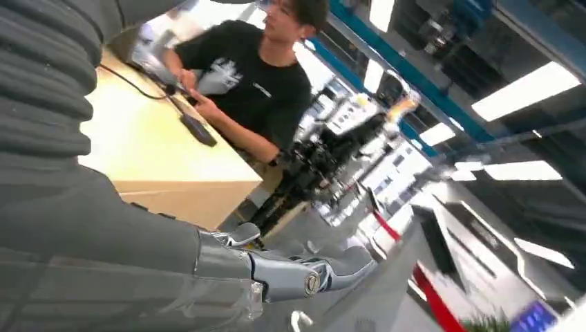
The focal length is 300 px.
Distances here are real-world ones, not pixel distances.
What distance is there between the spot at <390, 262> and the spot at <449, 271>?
Somewhere around 8.5 inches.
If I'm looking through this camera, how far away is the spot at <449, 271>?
Estimated at 43.1 inches.
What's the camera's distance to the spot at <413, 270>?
Looks like 46.7 inches.
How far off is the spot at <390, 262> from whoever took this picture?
Its depth is about 48.0 inches.
